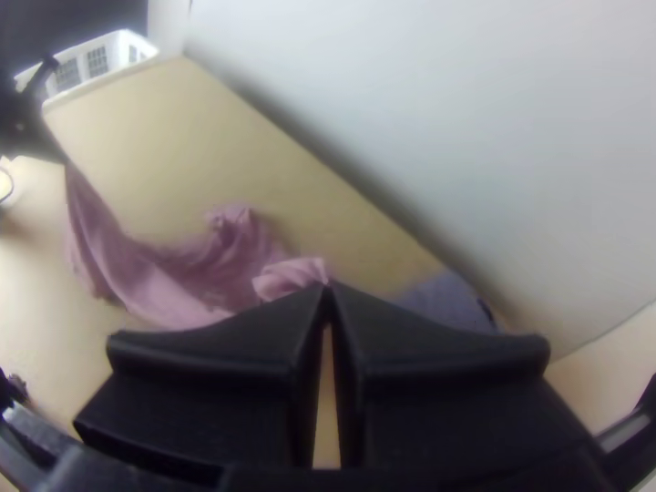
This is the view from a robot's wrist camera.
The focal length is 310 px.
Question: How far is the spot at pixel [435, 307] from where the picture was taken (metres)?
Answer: Close to 0.487 m.

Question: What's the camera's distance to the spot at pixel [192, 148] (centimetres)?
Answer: 58.3 cm or so.

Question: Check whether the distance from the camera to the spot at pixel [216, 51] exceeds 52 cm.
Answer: yes

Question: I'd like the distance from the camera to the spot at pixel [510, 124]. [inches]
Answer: 20.4 in, roughly.

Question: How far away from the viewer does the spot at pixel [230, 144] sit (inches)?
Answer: It's roughly 24.3 in from the lens.

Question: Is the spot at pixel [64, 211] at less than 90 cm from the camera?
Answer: yes

